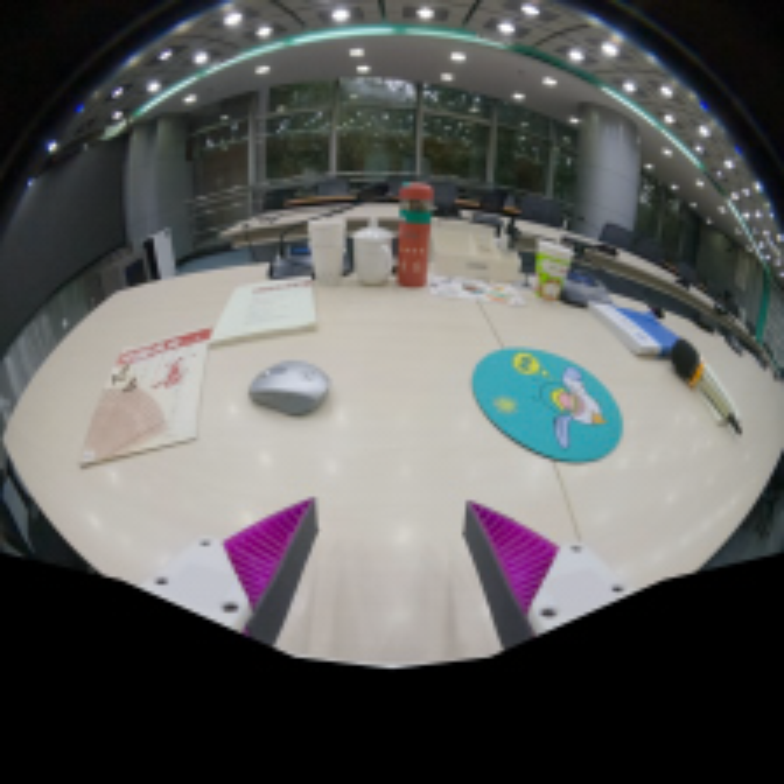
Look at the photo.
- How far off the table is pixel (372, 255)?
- 70 millimeters
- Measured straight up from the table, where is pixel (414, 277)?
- 25 millimeters
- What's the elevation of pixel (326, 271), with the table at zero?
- 36 millimeters
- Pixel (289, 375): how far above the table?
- 34 millimeters
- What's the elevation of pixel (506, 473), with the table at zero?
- 0 millimeters
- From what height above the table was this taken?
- 230 millimeters
